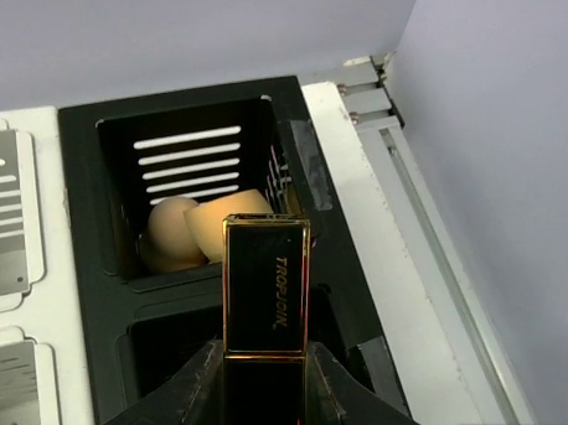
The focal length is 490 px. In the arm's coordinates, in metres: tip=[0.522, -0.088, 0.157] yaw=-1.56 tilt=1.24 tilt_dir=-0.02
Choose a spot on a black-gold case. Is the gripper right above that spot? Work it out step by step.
Black-gold case: at (266, 324)
Where the gripper would land: (263, 352)
Gap right in the picture ~ -0.001 m
Gap up in the picture ~ 0.003 m
Picture right, in the arm's axes = (cos(yaw), sin(yaw)) = (cos(-1.56), sin(-1.56)) = (0.011, -1.000)
Picture up, in the arm's axes = (-sin(yaw), cos(yaw)) = (1.000, 0.011)
Move = gap right * picture right + gap up * picture up = -0.001 * (0.011, -1.000) + 0.003 * (1.000, 0.011) = (0.003, 0.001) m
Target = tip + move = (0.522, -0.088) + (0.003, 0.001) = (0.525, -0.087) m
Length of the move = sqrt(0.003**2 + 0.001**2) = 0.003 m
Lined up (within 0.02 m)? 0.003 < 0.02, so yes
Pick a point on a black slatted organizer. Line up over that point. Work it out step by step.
Black slatted organizer: at (107, 249)
Where the gripper would land: (263, 352)
Gap right in the picture ~ -0.058 m
Gap up in the picture ~ 0.045 m
Picture right, in the arm's axes = (cos(yaw), sin(yaw)) = (cos(-1.56), sin(-1.56)) = (0.011, -1.000)
Picture up, in the arm's axes = (-sin(yaw), cos(yaw)) = (1.000, 0.011)
Move = gap right * picture right + gap up * picture up = -0.058 * (0.011, -1.000) + 0.045 * (1.000, 0.011) = (0.044, 0.058) m
Target = tip + move = (0.522, -0.088) + (0.044, 0.058) = (0.566, -0.030) m
Length of the move = sqrt(0.044**2 + 0.058**2) = 0.073 m
Lined up before moving (within 0.02 m)? 0.073 >= 0.02, so no
